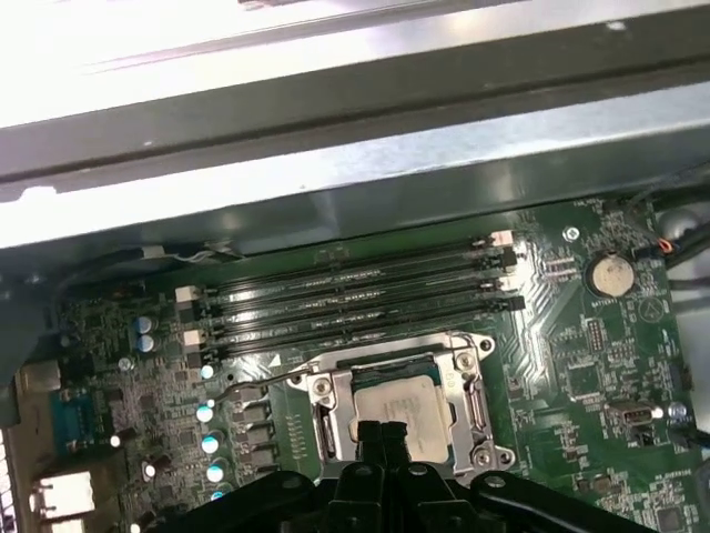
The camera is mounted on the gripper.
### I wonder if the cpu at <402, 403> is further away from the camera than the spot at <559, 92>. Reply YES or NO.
YES

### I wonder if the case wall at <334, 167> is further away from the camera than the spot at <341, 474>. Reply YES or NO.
NO

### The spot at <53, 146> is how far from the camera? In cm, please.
The spot at <53, 146> sits about 6.8 cm away.

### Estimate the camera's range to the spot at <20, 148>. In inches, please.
Close to 2.7 in.

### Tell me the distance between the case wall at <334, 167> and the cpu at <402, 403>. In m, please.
I'd say 0.160 m.

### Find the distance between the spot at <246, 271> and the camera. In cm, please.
Around 21.6 cm.

